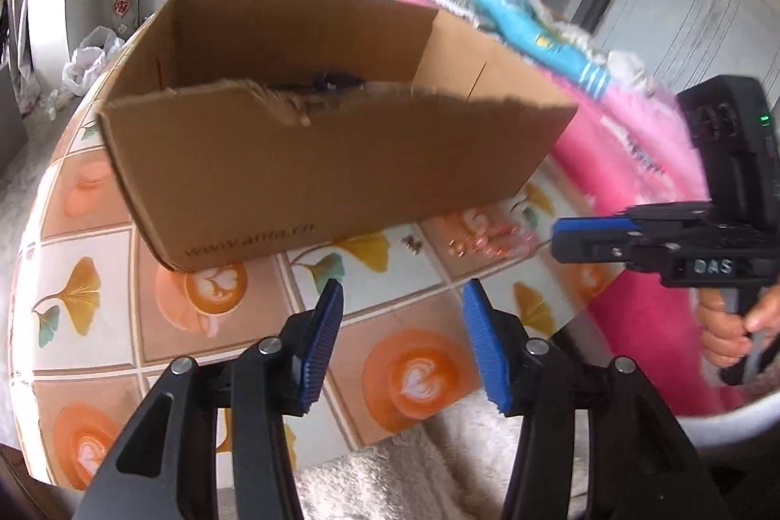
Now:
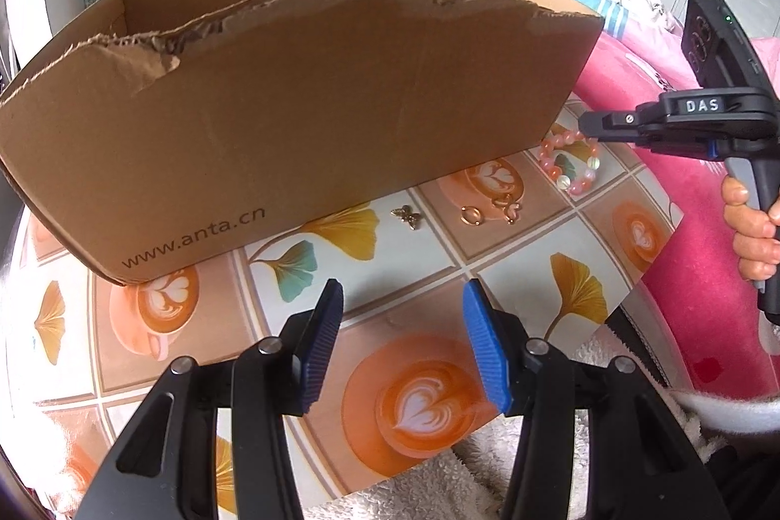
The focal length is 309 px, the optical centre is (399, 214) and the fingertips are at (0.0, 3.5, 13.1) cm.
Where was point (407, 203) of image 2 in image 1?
[410, 234]
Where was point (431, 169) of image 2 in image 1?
[432, 209]
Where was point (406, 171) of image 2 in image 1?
[415, 209]
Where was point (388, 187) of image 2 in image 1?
[399, 220]
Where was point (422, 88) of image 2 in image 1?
[440, 156]
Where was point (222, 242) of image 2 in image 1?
[273, 246]
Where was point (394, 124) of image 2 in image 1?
[417, 179]
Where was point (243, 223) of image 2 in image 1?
[295, 233]
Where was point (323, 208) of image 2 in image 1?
[351, 230]
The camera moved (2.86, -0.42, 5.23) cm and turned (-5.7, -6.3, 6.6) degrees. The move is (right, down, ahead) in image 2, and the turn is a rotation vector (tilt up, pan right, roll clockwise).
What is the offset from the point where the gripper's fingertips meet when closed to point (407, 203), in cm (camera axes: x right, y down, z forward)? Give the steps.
Match in image 1: (410, 234)
Lens distortion: small
Without the rotation = (410, 234) rotated by (5.7, 6.3, -6.6) degrees = (445, 200)
Shift in x = 445 - 407 = 38 px
Pixels from centre = 445 - 399 = 46 px
Depth = (focal length * move right - pixels from centre * move ahead) / shift = (309 * 2.86 - 46 * 5.23) / 38 = (883.74 - 240.58) / 38 = 643.16 / 38 = 16.9 cm
Right of the camera = (x - centre x) * depth / focal length = (407 - 399) * 16.9 / 309 = 0.4 cm
Down from the camera = (y - centre y) * depth / focal length = (203 - 214) * 16.9 / 309 = -0.6 cm
Offset = (right, down, depth) - fingertips = (0.4, -0.6, 16.9) - (0.0, 3.5, 13.1) = (0.4, -4.1, 3.8) cm
Between the fingers? no
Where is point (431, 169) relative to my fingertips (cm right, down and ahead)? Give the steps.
Match in image 1: (432, 209)
Lens distortion: small
Without the rotation = (432, 209) rotated by (5.7, 6.3, -6.6) degrees = (465, 172)
Shift in x = 465 - 431 = 34 px
Pixels from centre = 465 - 399 = 66 px
Depth = (focal length * move right - pixels from centre * move ahead) / shift = (309 * 2.86 - 66 * 5.23) / 34 = (883.74 - 345.18) / 34 = 538.56 / 34 = 15.8 cm
Right of the camera = (x - centre x) * depth / focal length = (431 - 399) * 15.8 / 309 = 1.6 cm
Down from the camera = (y - centre y) * depth / focal length = (169 - 214) * 15.8 / 309 = -2.3 cm
Offset = (right, down, depth) - fingertips = (1.6, -2.3, 15.8) - (0.0, 3.5, 13.1) = (1.6, -5.8, 2.7) cm
Between the fingers? no
